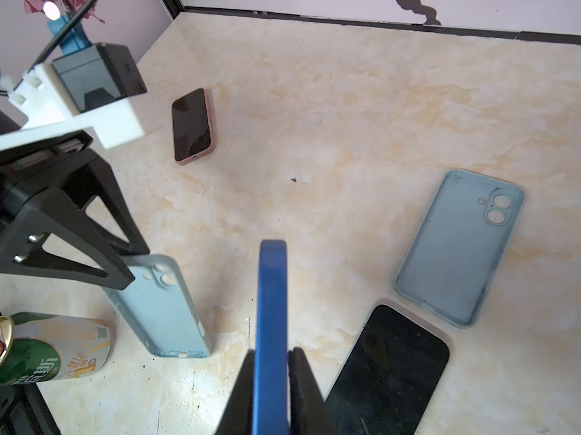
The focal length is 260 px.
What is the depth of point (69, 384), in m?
0.342
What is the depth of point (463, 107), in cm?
32.4
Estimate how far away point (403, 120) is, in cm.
34.3
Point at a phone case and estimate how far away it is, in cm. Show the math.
Location: (459, 244)
Opposite edges: (431, 312), (486, 176)
Apparent size = √((486 - 431)² + (312 - 176)²) = 147 px
Physical size ≈ 15.3 cm
Distance from the camera = focal length · physical size / apparent size = 260 · 15.3 / 147 = 27.1 cm
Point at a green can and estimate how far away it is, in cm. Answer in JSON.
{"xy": [29, 348], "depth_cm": 25.6}
